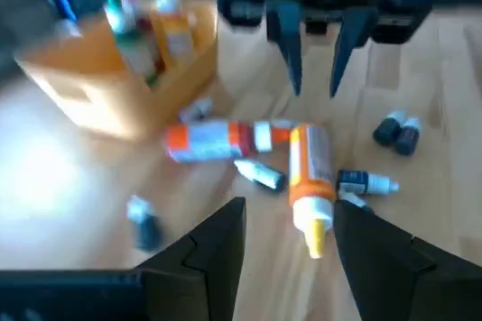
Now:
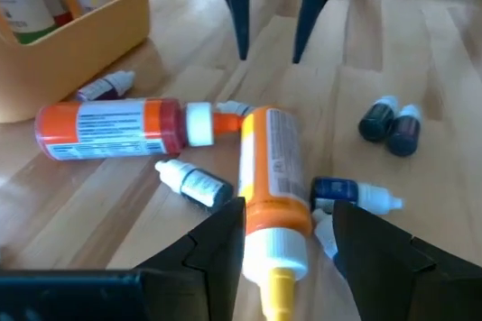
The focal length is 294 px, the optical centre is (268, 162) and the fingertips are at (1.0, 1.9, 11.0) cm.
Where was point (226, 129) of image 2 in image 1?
[279, 139]
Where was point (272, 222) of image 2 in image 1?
[312, 194]
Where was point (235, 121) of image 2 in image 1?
[285, 133]
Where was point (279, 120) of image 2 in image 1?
[315, 133]
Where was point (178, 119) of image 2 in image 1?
[249, 134]
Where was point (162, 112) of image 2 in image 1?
[239, 130]
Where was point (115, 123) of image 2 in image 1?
[212, 138]
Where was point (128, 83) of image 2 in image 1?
[209, 108]
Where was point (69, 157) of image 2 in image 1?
[185, 160]
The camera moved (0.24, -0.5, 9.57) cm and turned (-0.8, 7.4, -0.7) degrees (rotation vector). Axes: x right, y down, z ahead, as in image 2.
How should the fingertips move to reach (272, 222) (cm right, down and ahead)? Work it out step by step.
Same point in image 1: (312, 194)
Lens distortion: small
Without the rotation = (312, 194) rotated by (0.8, -7.4, 0.7) degrees = (273, 190)
Disparity in y = 190 - 222 = -32 px
Pixels from centre = 190 - 162 = 28 px
Depth = (focal length * move down - pixels from centre * move ahead) / disparity = (294 * (-0.5) - 28 * 9.57) / (-32) = (-147 - 267.96) / (-32) = -414.96 / (-32) = 13.0 cm
Right of the camera = (x - centre x) * depth / focal length = (272 - 268) * 13.0 / 294 = 0.2 cm
Down from the camera = (y - centre y) * depth / focal length = (222 - 162) * 13.0 / 294 = 2.7 cm
Offset = (right, down, depth) - fingertips = (0.2, 2.7, 13.0) - (1.0, 1.9, 11.0) = (-0.8, 0.8, 2.0) cm
Between the fingers? no
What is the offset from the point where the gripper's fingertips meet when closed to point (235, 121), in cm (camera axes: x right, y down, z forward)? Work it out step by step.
Same point in image 1: (285, 133)
Lens distortion: small, but the point shifts too little to triangulate reliably
Depth ≈ 18.7 cm
Right of the camera = (x - centre x) * depth / focal length = (235 - 268) * 18.7 / 294 = -2.1 cm
Down from the camera = (y - centre y) * depth / focal length = (121 - 162) * 18.7 / 294 = -2.6 cm
Offset = (right, down, depth) - fingertips = (-2.1, -2.6, 18.7) - (1.0, 1.9, 11.0) = (-3.1, -4.5, 7.7) cm
Between the fingers? no
